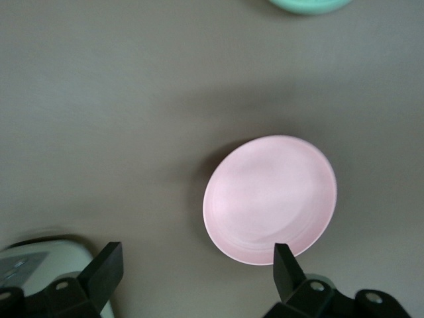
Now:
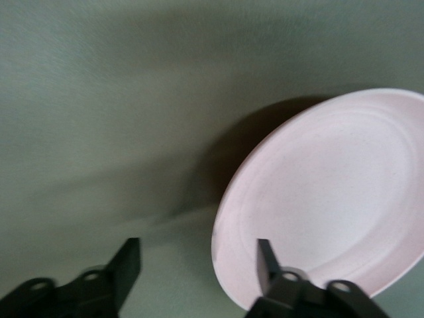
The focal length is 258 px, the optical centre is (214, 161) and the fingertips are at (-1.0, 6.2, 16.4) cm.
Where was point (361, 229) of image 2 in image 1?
[290, 214]
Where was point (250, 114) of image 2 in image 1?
[227, 143]
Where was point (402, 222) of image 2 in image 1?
[314, 212]
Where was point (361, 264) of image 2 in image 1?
[292, 236]
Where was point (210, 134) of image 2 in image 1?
[208, 151]
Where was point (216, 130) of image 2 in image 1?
[211, 150]
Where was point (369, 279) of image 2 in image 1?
[298, 244]
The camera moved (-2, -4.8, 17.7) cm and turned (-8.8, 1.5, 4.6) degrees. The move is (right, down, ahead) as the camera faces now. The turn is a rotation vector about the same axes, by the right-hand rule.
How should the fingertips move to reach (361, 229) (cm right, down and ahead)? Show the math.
Same point in image 1: (290, 214)
Lens distortion: small
Without the rotation = (290, 214) rotated by (8.8, -1.5, -4.6) degrees = (284, 168)
Shift in x = 284 − 361 = -77 px
Pixels from centre = 284 − 214 = 70 px
Depth = (focal length × move right − pixels from centre × move ahead) / shift = (258 × (-2) − 70 × 17.7) / (-77) = (-516 − 1239) / (-77) = -1755 / (-77) = 22.8 cm
Right of the camera ≈ 13.1 cm
Down from the camera ≈ 6.1 cm
From the fingertips = (right, down, depth) − fingertips = (13.1, 6.1, 22.8) − (-1.0, 6.2, 16.4) = (14.1, -0.1, 6.4) cm
Would the fingertips close on that exact spot? no
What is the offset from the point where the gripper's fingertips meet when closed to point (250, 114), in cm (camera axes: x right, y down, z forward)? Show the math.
Same point in image 1: (227, 143)
Lens distortion: small
Without the rotation = (227, 143) rotated by (8.8, -1.5, -4.6) degrees = (217, 102)
Shift in x = 217 − 250 = -33 px
Pixels from centre = 217 − 214 = 3 px
Depth = (focal length × move right − pixels from centre × move ahead) / shift = (258 × (-2) − 3 × 17.7) / (-33) = (-516 − 53.1) / (-33) = -569.1 / (-33) = 17.2 cm
Right of the camera = (x − centre x) × depth / focal length = (250 − 214) × 17.2 / 258 = 2.4 cm
Down from the camera = (y − centre y) × depth / focal length = (114 − 161) × 17.2 / 258 = -3.1 cm
From the fingertips = (right, down, depth) − fingertips = (2.4, -3.1, 17.2) − (-1.0, 6.2, 16.4) = (3.4, -9.3, 0.8) cm
Would the fingertips close on that exact spot? no
